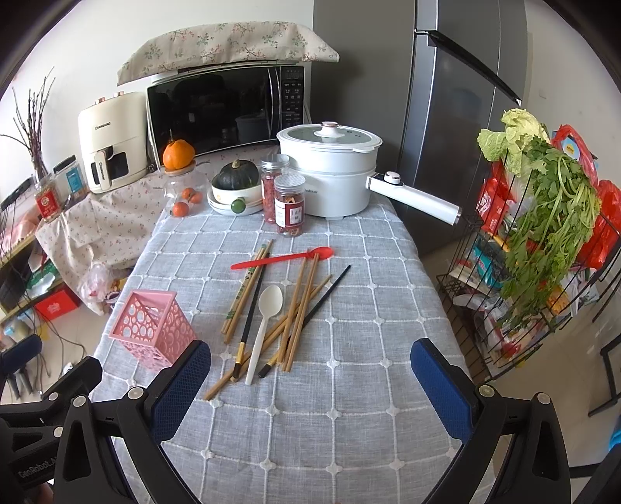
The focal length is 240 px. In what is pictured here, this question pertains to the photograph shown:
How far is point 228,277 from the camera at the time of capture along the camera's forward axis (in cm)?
39.6

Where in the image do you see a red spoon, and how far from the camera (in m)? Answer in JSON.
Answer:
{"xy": [283, 259], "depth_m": 0.428}

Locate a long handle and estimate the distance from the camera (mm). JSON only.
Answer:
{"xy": [417, 199], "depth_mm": 427}

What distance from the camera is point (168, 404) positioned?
65mm

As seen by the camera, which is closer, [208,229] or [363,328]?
[363,328]

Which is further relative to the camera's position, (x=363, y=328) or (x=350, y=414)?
(x=363, y=328)

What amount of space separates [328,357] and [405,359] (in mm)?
105

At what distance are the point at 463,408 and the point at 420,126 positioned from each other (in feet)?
2.058

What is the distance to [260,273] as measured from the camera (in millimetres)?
404

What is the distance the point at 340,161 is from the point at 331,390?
15.22 inches

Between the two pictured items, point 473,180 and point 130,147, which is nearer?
point 130,147

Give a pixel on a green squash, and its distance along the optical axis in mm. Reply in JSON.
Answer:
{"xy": [235, 182], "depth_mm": 489}

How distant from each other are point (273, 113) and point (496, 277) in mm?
688

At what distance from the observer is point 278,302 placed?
0.361 metres

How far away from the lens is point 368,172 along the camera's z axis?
0.461 m

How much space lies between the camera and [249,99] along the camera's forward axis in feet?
1.675

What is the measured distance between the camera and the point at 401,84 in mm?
452

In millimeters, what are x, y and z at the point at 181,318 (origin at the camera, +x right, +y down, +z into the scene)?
(-162, 57, 261)

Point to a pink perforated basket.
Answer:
[153, 330]

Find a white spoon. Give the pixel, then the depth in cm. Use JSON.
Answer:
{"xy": [268, 314], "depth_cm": 34.3}

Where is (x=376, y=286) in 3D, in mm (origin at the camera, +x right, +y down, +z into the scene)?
(107, 22, 391)

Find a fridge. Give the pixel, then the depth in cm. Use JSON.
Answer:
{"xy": [466, 97], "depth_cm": 44.5}

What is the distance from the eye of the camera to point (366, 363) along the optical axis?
293mm
